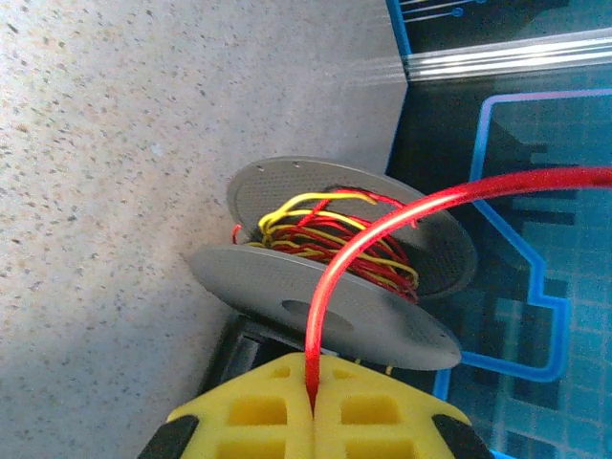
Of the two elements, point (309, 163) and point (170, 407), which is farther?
point (170, 407)

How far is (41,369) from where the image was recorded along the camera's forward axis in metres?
0.207

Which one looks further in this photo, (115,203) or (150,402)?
(150,402)

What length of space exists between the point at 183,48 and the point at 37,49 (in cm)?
10.0

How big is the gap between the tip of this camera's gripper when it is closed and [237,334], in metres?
0.228

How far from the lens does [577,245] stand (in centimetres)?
54.0

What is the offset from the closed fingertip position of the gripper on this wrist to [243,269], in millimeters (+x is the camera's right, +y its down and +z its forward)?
(-40, -13, 135)

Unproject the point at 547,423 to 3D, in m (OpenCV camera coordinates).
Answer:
(0.306, 0.242, 0.472)

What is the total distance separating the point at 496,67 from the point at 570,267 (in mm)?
399

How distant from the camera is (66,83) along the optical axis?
0.203 metres

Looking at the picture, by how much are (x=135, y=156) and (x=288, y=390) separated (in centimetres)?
21.9

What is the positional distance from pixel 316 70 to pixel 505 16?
432 mm

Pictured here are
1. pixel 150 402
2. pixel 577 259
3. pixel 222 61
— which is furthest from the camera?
pixel 577 259

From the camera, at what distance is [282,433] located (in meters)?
0.058

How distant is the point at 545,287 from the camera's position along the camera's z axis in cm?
53.4

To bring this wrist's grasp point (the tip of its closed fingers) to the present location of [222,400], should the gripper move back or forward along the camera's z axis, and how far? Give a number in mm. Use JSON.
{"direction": "back", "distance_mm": 25}

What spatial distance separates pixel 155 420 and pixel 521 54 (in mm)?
791

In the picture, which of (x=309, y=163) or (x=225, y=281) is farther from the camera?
(x=225, y=281)

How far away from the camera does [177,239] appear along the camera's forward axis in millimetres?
282

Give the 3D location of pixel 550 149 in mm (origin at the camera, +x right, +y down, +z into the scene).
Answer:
(400, -138, 611)

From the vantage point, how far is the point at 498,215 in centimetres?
60.3

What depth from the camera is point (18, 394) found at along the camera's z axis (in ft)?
0.652

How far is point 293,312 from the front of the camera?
294 millimetres

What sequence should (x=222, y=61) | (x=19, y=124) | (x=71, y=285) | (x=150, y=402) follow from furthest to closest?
1. (x=222, y=61)
2. (x=150, y=402)
3. (x=71, y=285)
4. (x=19, y=124)

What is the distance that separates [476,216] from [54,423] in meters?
0.602

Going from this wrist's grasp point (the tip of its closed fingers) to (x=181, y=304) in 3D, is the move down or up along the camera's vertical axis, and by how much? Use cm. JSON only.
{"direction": "down", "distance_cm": 2.1}

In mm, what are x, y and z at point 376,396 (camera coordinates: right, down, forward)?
(13, 31, 71)
